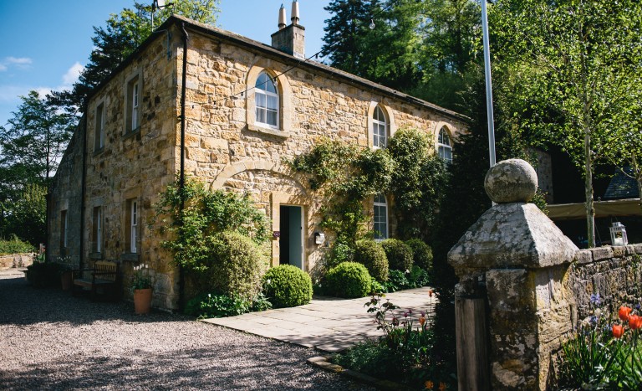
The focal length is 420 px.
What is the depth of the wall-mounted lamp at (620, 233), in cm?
684.8
